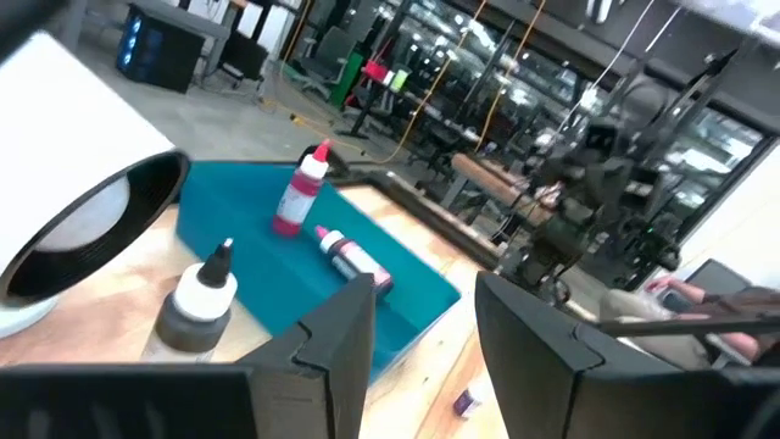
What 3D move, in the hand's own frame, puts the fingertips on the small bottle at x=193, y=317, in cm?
The gripper should go 10.9 centimetres to the left, 5.5 centimetres down and 7.0 centimetres forward.

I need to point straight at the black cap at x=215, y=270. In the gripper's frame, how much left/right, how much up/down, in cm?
In the gripper's frame, pointing the fingers straight at the black cap at x=215, y=270 calls for a shift of 9.7 centimetres to the left and 3.1 centimetres down.

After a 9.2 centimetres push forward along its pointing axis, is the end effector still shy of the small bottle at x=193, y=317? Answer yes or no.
no

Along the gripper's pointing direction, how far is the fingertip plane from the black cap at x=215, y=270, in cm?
7.7 centimetres or so.

